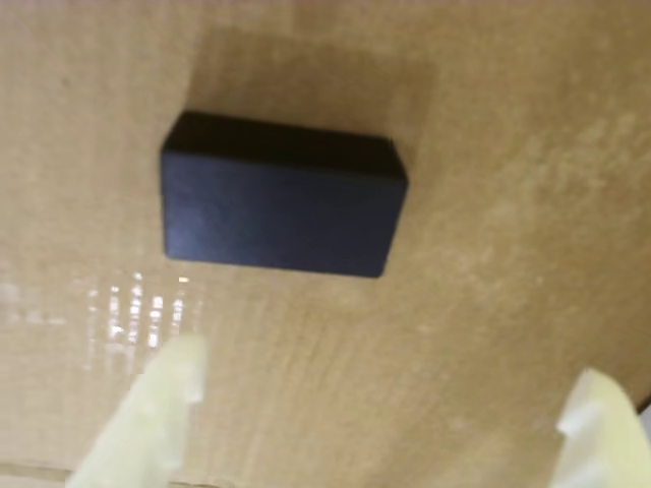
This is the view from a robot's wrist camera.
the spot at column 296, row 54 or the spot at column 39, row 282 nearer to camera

spot at column 296, row 54

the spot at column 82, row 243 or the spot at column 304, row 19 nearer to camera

spot at column 304, row 19

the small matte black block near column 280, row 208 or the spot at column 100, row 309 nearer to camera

small matte black block near column 280, row 208

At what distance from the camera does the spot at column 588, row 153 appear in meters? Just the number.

0.141

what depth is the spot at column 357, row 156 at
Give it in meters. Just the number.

0.128

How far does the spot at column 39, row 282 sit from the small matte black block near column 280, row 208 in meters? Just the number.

0.055

